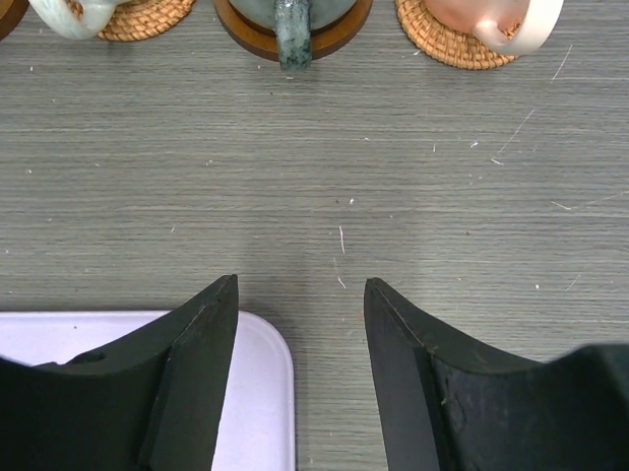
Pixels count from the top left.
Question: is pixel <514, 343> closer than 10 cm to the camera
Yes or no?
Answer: no

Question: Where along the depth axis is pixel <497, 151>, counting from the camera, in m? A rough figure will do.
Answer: 0.25 m

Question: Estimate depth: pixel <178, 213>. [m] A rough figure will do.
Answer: 0.25 m

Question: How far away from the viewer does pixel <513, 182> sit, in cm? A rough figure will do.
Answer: 25 cm

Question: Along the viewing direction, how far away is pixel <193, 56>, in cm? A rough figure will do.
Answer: 26 cm

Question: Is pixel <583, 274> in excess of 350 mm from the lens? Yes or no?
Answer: no

